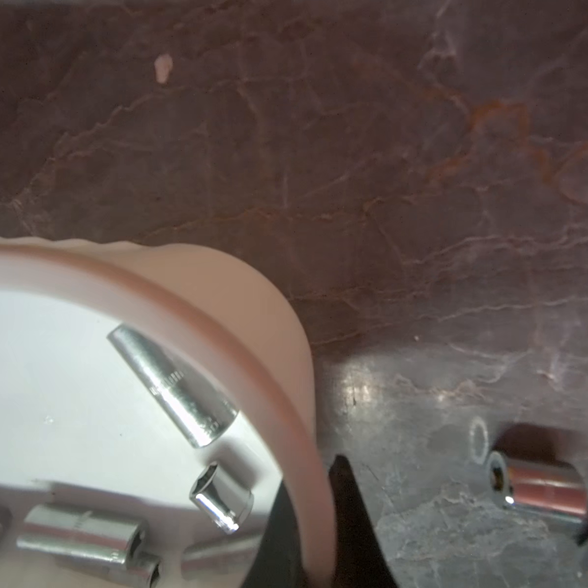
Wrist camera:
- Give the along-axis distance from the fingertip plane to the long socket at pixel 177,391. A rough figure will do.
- ~2 cm.
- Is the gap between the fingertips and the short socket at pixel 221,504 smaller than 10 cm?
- Yes.
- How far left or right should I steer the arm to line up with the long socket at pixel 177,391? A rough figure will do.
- Left by 5 cm.
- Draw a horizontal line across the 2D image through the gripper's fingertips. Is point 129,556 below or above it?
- Below.
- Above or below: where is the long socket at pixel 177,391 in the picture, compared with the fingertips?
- Above.
